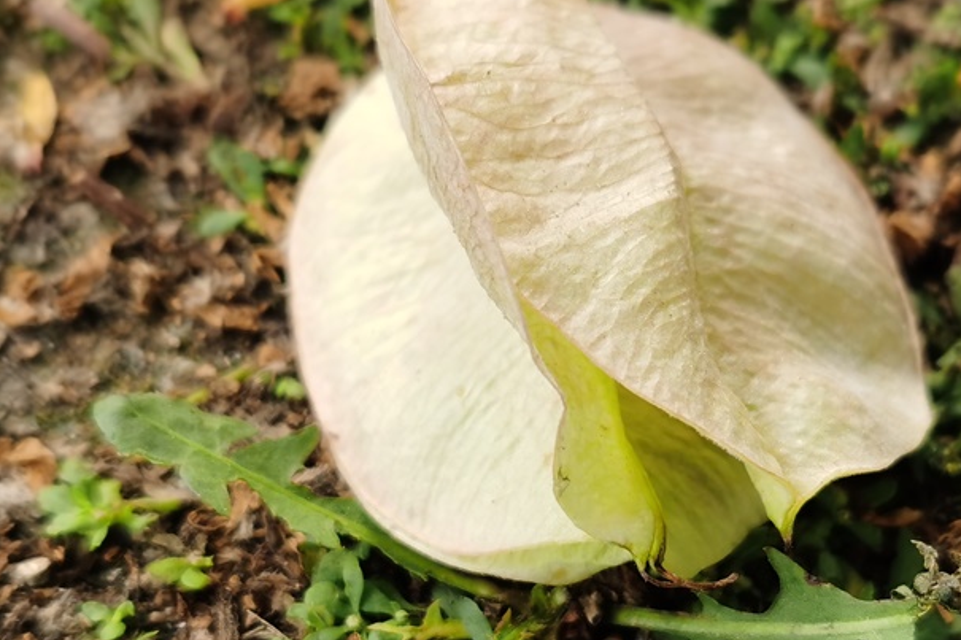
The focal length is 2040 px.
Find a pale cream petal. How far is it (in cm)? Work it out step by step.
Pixel: (421, 367)
Edge pixels: (326, 134), (517, 577)
Span in pixels = sqrt((517 - 326)**2 + (577 - 134)**2) = 482 px
Actual span ~ 5.6 cm
Depth = focal length * actual span / span in pixels = 2040 * 5.6 / 482 = 23.7 cm
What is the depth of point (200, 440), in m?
0.254
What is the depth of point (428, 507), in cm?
23.6
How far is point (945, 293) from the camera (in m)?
0.274
